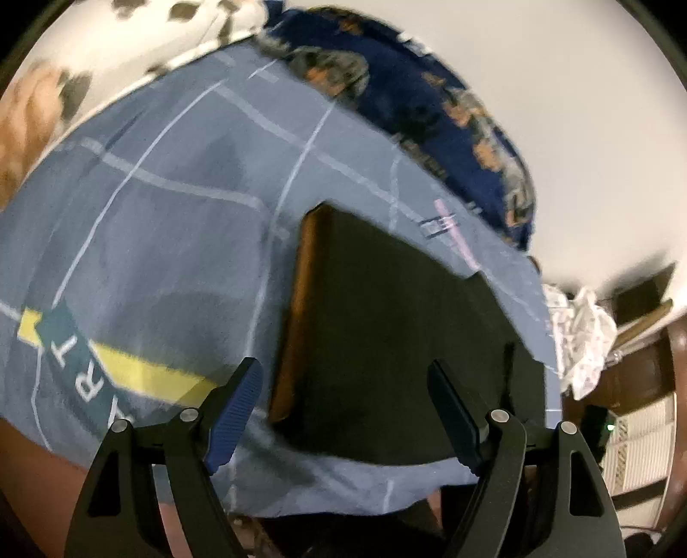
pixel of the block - not in the image
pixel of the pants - (387, 344)
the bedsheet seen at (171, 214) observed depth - 14.0 cm
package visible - nope
